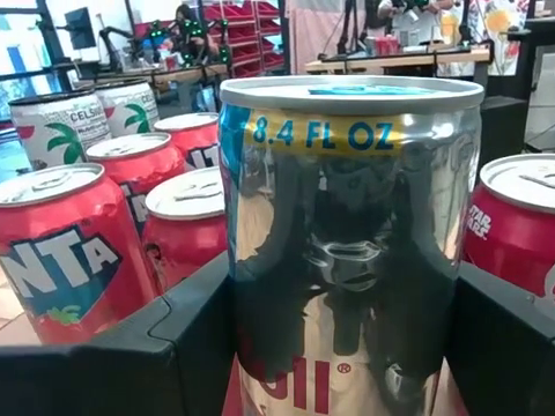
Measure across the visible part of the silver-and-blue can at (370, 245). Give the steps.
Actual size ≈ 4.6 cm
Edges: (228, 245), (460, 245)
Size in pixels = 460 - 228 = 232 px
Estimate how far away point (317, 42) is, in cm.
373.1
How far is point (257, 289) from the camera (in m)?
0.074
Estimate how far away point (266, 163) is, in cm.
6.4
